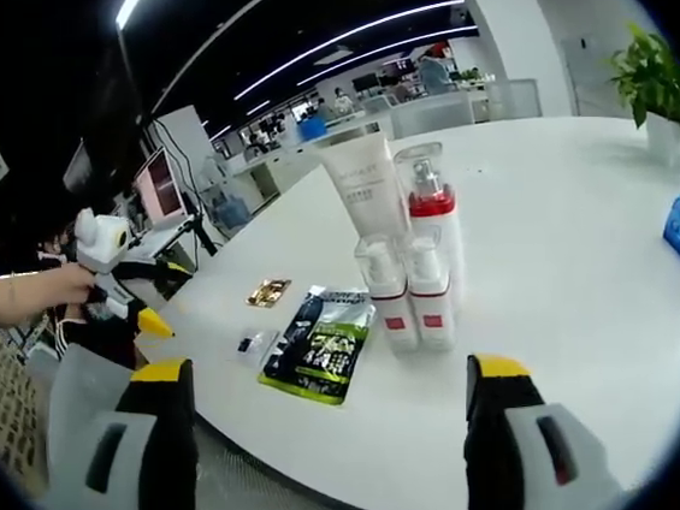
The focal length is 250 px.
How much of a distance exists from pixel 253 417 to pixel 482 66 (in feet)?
18.347

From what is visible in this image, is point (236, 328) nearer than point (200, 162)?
Yes

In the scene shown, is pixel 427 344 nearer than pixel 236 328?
Yes

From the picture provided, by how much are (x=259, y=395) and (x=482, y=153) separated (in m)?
0.716

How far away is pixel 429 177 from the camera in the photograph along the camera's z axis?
0.176 metres

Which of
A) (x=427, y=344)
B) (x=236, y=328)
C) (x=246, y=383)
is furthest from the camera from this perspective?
(x=236, y=328)

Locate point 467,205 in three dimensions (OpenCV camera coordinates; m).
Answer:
(0.222, -0.085, 0.395)

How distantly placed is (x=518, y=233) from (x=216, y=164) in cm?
404.3

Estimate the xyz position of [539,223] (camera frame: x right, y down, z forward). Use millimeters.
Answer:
(289, -43, 279)

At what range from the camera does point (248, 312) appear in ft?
1.270

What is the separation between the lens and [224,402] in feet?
0.799

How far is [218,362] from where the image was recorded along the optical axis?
0.308 metres

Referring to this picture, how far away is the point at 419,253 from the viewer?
6.30 inches

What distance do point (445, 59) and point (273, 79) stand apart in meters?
3.657

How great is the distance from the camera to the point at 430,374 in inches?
7.75

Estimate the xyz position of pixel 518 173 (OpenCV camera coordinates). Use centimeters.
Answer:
(37.0, -16.4, 40.9)

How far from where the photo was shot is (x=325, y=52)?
155.97 inches

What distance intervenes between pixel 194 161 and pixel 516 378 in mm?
4460

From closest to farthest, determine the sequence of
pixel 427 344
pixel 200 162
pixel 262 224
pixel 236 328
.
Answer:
pixel 427 344, pixel 236 328, pixel 262 224, pixel 200 162

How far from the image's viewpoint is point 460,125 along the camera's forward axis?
0.951 metres

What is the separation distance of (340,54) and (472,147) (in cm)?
541.6

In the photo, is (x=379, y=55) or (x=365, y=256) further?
(x=379, y=55)

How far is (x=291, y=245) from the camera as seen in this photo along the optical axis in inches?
20.95
